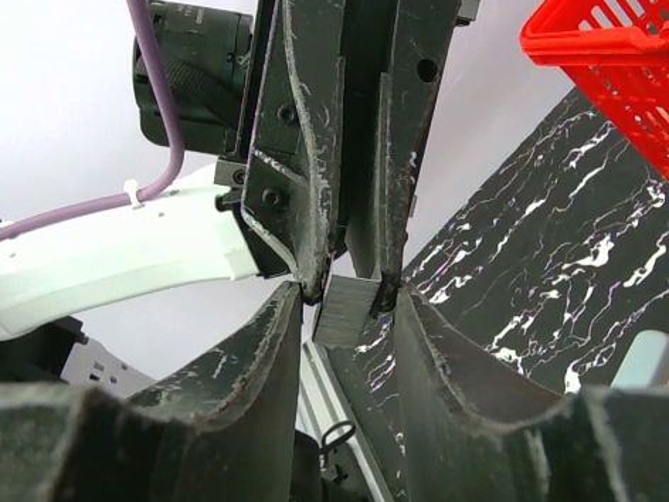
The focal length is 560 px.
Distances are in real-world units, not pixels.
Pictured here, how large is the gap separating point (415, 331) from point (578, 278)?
50.5cm

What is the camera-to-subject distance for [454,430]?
63 mm

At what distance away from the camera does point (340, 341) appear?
0.145m

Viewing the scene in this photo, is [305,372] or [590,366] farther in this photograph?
[305,372]

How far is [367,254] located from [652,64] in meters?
0.282

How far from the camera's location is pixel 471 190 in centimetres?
77.5

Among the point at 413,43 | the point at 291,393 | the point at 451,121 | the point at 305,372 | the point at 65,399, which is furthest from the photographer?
the point at 305,372

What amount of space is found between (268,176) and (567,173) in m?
0.555

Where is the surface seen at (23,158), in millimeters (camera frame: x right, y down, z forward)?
(-357, -107, 642)

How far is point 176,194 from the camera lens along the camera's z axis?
329 mm

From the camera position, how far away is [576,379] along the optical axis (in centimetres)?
49.5

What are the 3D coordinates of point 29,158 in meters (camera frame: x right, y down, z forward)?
(-0.351, -0.107, 0.644)

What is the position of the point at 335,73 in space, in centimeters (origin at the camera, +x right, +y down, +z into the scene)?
(0.0, -5.4, 16.7)

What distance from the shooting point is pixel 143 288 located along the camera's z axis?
342 mm

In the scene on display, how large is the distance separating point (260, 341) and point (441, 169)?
709mm

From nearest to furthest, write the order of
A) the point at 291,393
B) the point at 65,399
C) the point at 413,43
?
the point at 65,399, the point at 291,393, the point at 413,43

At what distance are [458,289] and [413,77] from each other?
1.731 ft

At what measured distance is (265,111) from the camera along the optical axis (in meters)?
0.190

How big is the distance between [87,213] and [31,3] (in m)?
0.380

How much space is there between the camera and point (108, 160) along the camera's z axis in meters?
0.666

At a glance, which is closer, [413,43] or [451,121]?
[413,43]

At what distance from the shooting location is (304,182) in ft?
0.563

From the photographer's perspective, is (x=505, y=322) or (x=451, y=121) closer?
(x=505, y=322)
